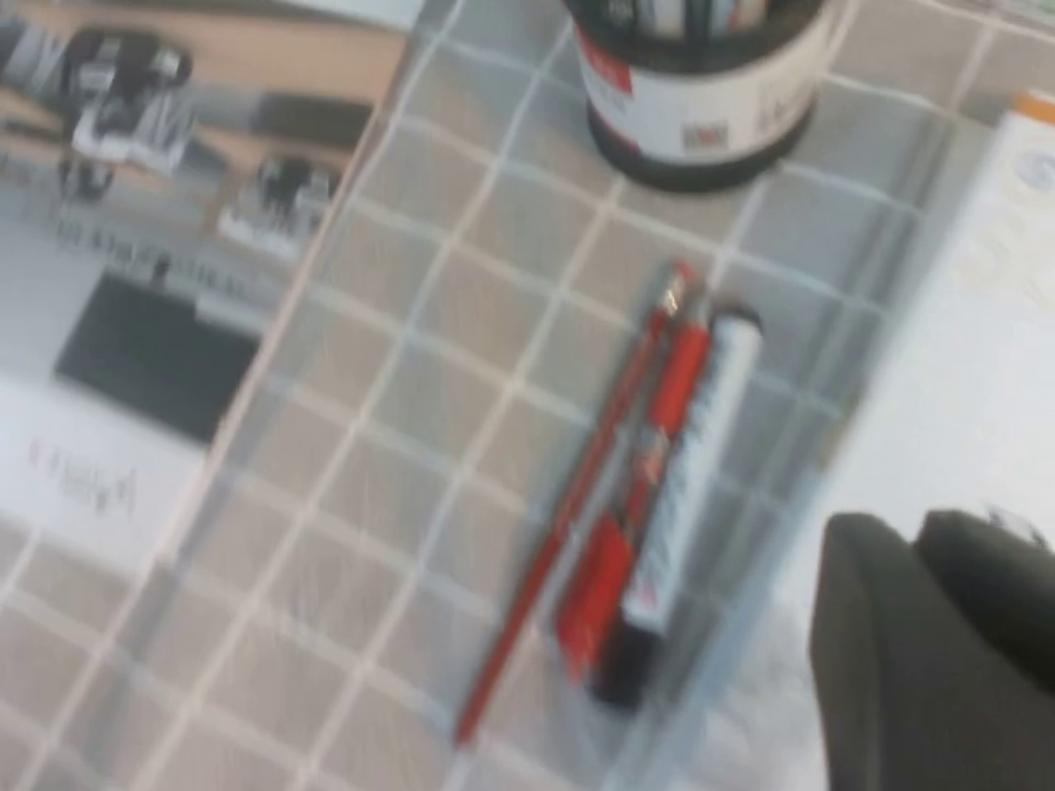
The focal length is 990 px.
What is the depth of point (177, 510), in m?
0.372
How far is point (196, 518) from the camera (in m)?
0.371
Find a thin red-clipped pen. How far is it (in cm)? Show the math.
Pixel: (679, 279)
Edge pixels: (458, 743), (685, 266)
Size in pixels = sqrt((685 - 458)^2 + (743 - 266)^2) = 528 px
Actual size: about 18.5 cm
Distance from the camera = focal length * actual size / size in pixels = 990 * 18.5 / 528 = 34.7 cm
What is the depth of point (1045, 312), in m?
0.302
